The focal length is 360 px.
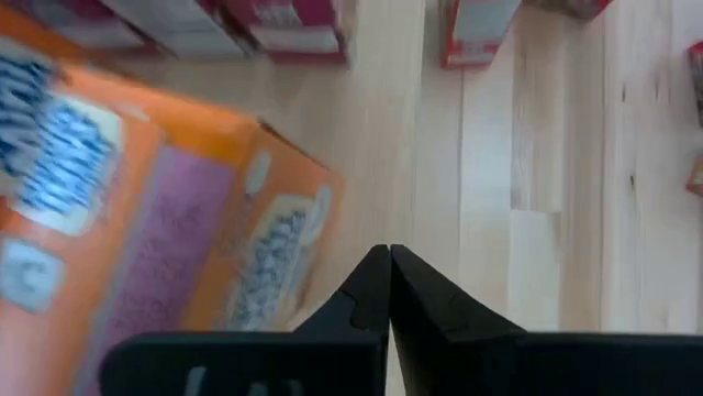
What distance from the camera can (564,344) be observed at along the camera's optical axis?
0.034m

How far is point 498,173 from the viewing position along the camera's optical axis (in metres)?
0.307

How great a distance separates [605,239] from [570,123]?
0.102 m

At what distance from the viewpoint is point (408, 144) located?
0.173 m

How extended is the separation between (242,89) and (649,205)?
32.8 cm

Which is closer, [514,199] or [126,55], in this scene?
[126,55]

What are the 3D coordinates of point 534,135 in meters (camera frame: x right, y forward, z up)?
(0.155, 0.306, 0.055)

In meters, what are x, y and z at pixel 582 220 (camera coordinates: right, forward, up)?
(0.191, 0.297, -0.017)

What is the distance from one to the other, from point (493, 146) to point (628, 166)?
0.367 feet

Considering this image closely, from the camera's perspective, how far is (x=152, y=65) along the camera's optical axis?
0.192 m

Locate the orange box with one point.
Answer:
[319, 204]

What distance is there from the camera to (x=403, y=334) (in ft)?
0.275

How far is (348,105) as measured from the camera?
0.176m

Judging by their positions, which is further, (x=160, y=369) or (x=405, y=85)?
(x=405, y=85)

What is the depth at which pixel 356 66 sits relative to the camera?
17.8 centimetres

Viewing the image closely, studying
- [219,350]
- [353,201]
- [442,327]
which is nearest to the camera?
[219,350]

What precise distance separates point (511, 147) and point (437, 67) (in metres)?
0.097

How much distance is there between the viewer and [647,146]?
295 millimetres
